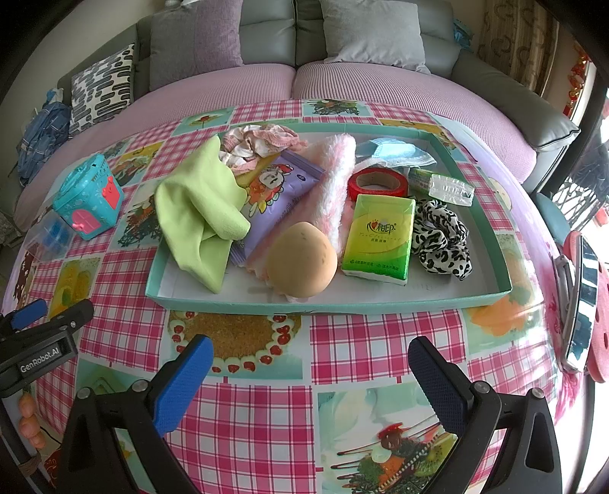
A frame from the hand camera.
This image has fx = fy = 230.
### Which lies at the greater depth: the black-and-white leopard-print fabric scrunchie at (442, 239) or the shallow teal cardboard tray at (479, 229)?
The shallow teal cardboard tray.

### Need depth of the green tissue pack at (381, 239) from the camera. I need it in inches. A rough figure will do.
About 7 in.

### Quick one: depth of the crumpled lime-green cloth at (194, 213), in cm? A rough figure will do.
About 16 cm.

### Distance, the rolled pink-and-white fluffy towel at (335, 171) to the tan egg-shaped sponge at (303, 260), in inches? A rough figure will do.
About 3 in.

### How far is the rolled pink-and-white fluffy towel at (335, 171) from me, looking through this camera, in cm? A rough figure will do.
About 18 cm.

